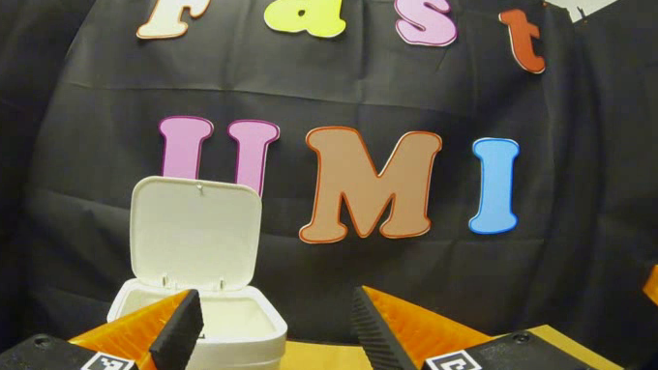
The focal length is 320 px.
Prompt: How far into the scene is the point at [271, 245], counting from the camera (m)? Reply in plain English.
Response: It's about 0.709 m away.

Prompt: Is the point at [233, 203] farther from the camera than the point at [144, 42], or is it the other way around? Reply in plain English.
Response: I'd go with the point at [144, 42].

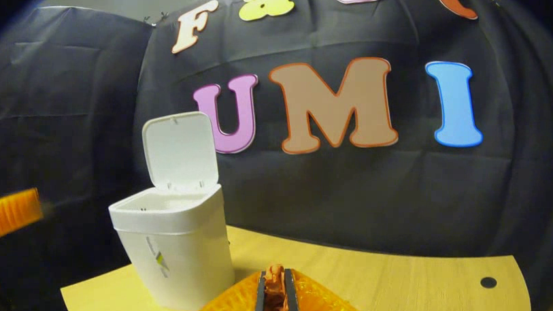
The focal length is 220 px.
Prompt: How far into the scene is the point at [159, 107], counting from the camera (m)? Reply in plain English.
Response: It's about 1.033 m away.

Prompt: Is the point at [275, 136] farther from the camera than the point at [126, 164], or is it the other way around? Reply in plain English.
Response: I'd go with the point at [126, 164].

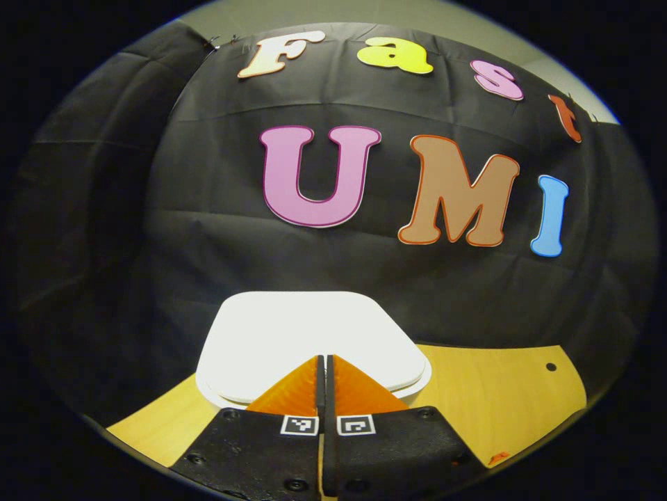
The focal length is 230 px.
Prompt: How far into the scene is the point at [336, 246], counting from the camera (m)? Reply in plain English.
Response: It's about 0.567 m away.

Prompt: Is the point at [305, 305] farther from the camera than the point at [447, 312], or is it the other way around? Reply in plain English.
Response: I'd go with the point at [447, 312].

